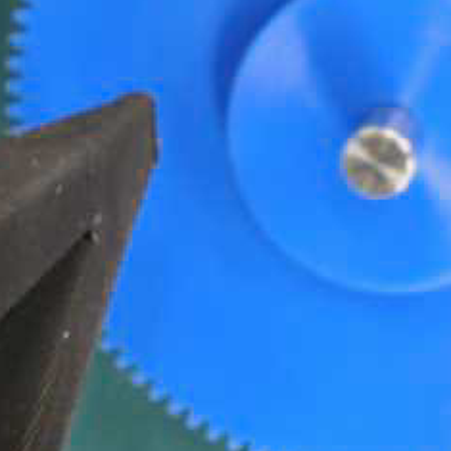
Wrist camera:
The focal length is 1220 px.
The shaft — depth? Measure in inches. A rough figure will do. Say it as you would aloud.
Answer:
Eight inches.
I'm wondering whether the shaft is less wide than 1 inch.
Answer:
Yes.
